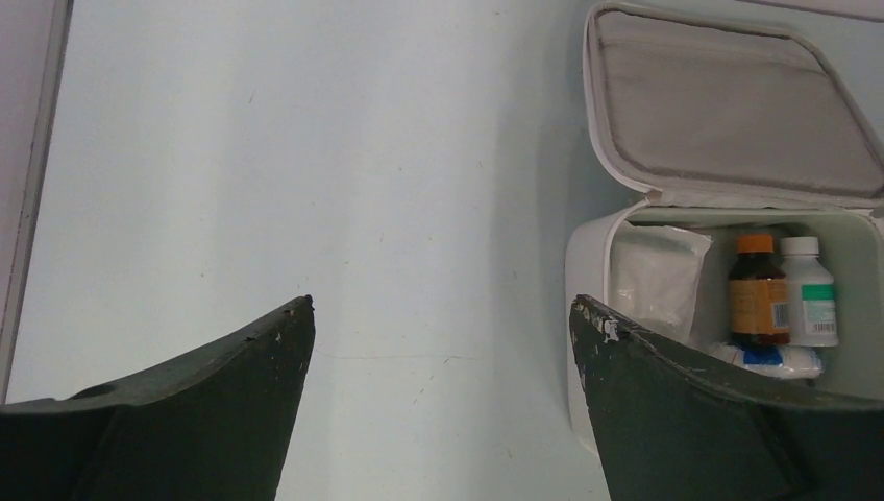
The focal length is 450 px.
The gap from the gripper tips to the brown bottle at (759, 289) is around 0.375 m.
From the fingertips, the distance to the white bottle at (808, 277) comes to 0.417 m.
